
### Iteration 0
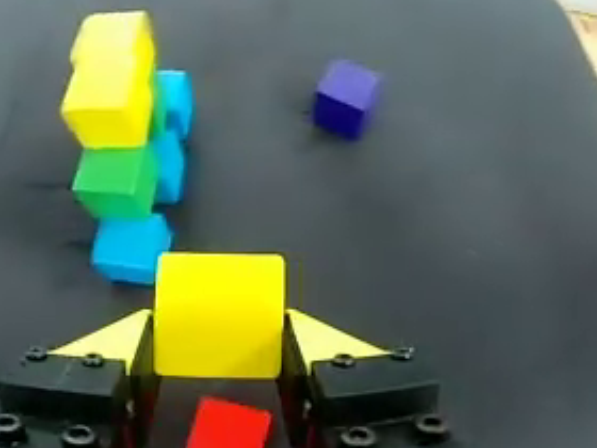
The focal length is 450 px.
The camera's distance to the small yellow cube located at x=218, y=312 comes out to 0.11m.

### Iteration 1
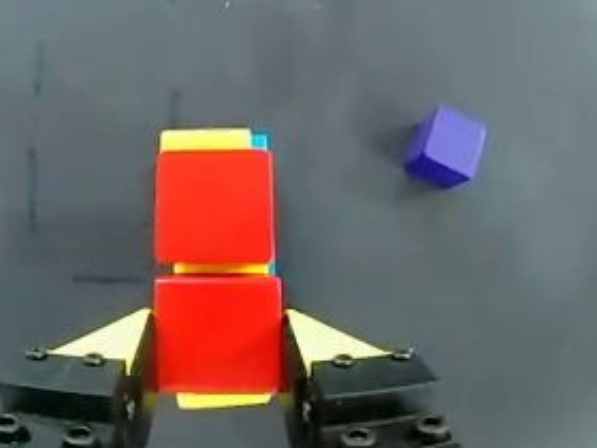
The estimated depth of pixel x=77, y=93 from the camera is 0.23m.
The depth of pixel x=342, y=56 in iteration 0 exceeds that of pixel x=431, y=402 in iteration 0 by 0.22m.
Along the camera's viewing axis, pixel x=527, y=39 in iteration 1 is 0.27m out.
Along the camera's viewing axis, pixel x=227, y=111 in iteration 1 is 0.24m out.
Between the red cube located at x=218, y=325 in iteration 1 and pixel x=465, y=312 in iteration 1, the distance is 0.18m.
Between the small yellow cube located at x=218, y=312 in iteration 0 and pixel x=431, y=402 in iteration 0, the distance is 0.06m.
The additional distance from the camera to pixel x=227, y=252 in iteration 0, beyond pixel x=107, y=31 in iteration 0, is 0.06m.
